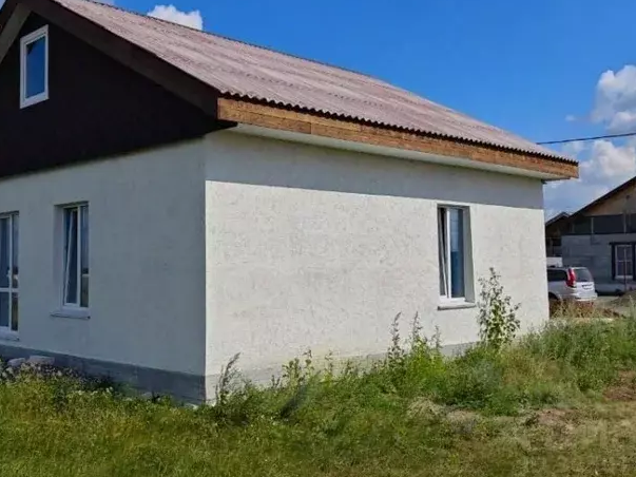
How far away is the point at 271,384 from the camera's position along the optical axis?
323 inches

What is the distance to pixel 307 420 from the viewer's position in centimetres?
717

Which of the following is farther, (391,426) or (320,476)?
(391,426)

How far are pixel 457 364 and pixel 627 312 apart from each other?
244 inches

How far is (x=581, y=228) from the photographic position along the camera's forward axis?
35.5 metres

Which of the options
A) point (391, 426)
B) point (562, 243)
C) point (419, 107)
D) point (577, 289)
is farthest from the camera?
point (562, 243)

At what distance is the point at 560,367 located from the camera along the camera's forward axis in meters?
10.4

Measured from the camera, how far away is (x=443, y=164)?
10921 mm

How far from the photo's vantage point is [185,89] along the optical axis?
25.0 ft

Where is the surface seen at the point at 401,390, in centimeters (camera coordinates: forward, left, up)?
(865, -95, -176)

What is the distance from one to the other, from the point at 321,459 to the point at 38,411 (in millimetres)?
3082

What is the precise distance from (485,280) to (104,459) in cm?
738

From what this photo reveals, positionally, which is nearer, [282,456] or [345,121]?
[282,456]

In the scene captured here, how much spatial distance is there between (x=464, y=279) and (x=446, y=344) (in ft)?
3.71

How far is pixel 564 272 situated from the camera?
24.7 metres

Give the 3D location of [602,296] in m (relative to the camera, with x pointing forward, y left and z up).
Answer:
(32.95, -12.15, -2.45)

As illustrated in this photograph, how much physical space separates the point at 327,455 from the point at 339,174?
400 centimetres

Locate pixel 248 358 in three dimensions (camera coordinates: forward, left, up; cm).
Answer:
(807, 77, -132)

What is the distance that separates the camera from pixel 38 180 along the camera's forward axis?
1028cm

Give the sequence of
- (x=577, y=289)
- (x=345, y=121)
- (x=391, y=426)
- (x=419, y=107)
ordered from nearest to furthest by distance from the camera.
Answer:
1. (x=391, y=426)
2. (x=345, y=121)
3. (x=419, y=107)
4. (x=577, y=289)

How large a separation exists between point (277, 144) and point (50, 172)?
3.69 m

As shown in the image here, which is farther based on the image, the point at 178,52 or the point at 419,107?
the point at 419,107

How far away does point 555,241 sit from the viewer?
41.5 meters
